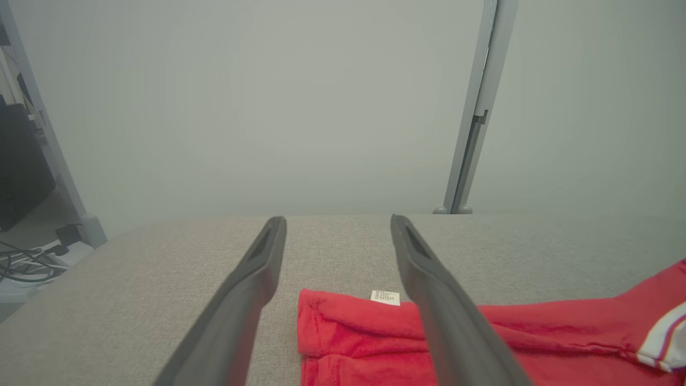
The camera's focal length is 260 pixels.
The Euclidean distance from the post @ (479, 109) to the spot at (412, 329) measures 62.8 centimetres.
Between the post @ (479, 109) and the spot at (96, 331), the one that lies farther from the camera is the post @ (479, 109).
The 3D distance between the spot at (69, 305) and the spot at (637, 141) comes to 124.0 centimetres.
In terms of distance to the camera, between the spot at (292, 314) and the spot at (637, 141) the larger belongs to the spot at (637, 141).
